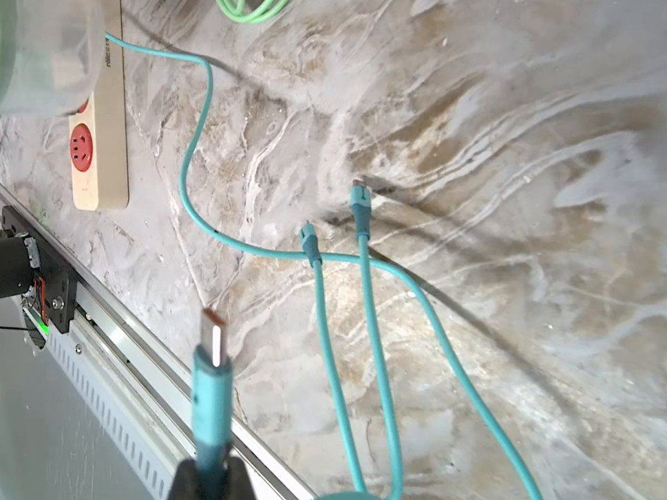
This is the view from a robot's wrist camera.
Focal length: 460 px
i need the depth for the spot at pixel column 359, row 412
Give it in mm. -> 254 millimeters.
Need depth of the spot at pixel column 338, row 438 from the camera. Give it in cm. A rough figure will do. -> 26 centimeters.
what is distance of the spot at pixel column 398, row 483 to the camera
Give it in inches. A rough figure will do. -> 10 inches.
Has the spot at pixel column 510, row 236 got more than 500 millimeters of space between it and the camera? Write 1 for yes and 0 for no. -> 0
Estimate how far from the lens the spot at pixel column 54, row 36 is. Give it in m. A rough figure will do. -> 0.19 meters.
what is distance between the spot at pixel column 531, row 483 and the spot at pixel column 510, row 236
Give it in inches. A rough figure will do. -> 4 inches.
